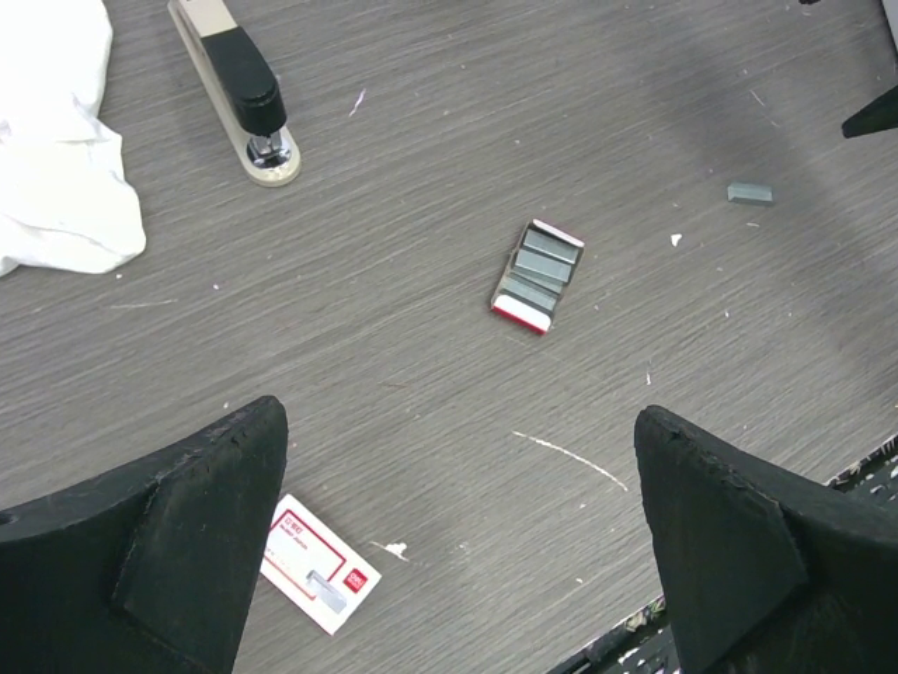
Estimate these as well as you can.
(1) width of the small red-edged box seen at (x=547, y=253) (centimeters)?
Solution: ~4.1 cm
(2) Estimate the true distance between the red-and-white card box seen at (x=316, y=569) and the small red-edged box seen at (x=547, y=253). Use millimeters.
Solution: ~236 mm
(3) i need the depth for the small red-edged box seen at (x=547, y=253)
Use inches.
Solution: ~15.7 in
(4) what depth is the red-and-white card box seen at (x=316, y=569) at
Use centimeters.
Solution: ~32.0 cm
